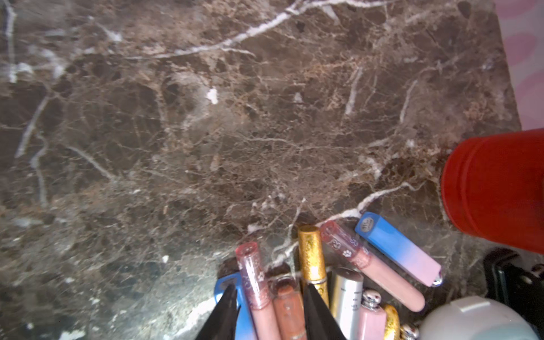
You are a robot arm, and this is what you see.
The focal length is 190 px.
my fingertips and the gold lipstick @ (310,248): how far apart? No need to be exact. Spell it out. Two inches.
